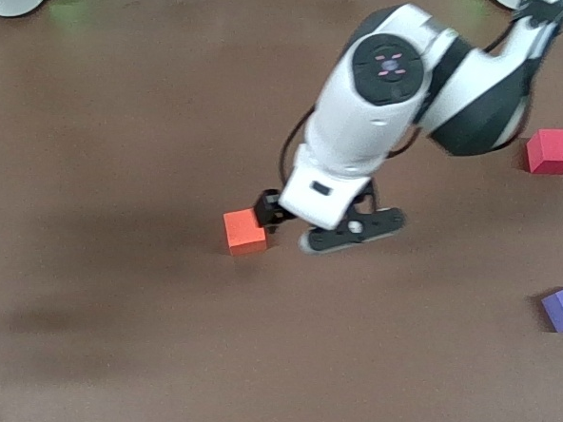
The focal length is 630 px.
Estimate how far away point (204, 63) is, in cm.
124.2
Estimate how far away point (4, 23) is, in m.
1.290
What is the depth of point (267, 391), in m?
1.024
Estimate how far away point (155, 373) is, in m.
1.038
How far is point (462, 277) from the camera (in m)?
1.086
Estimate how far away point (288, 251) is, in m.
1.106
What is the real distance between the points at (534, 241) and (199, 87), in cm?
68.5
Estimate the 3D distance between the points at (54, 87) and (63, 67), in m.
0.048
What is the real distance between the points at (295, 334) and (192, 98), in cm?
49.6
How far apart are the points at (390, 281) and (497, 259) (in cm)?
19.5
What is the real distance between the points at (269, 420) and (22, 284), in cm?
48.6
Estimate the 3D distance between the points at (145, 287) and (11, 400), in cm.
28.0
